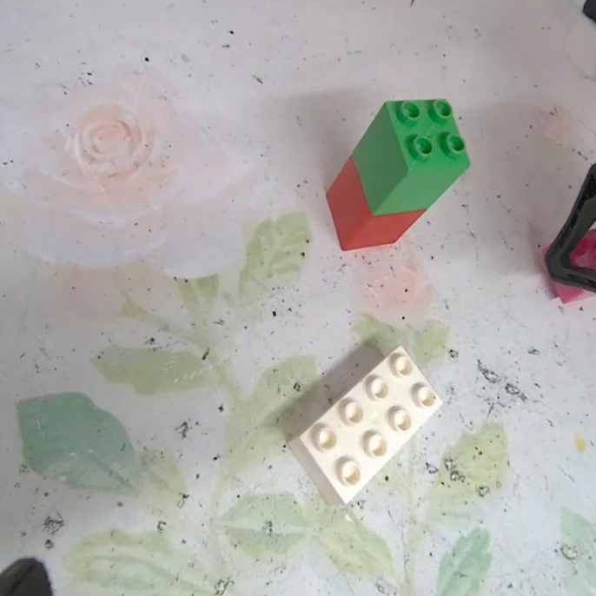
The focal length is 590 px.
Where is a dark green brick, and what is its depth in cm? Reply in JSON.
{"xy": [410, 151], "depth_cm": 24.1}
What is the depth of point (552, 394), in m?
0.314
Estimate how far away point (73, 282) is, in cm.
24.8
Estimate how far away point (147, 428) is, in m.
0.238
